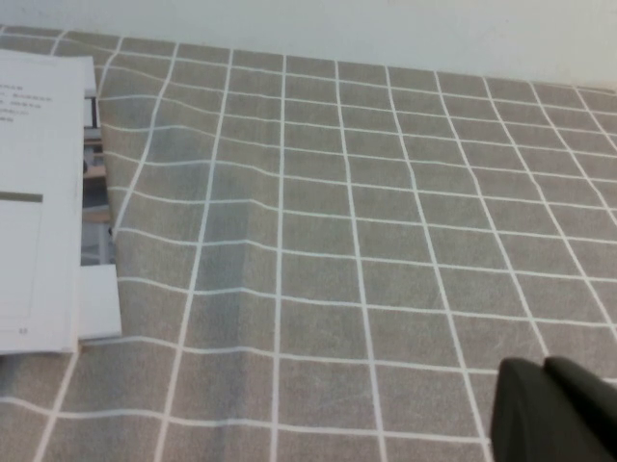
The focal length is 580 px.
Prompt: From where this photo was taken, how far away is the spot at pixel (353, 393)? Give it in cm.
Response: Somewhere near 28.2cm.

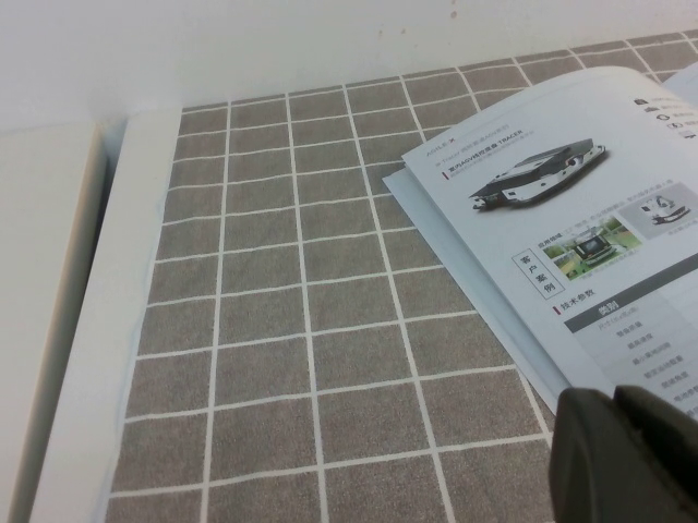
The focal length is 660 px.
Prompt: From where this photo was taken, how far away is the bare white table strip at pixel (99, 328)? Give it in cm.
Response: Somewhere near 37.0cm.

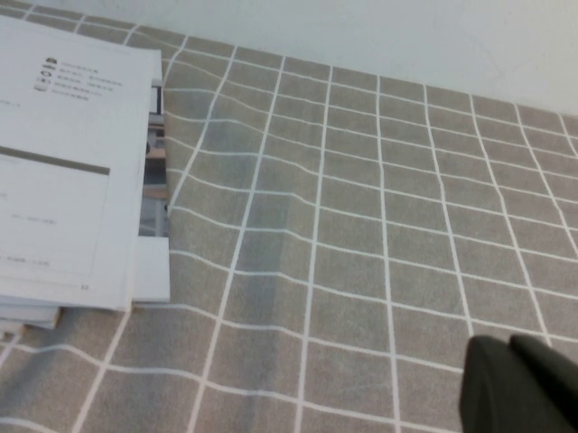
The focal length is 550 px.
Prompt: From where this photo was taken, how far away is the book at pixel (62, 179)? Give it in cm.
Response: Somewhere near 32.3cm.

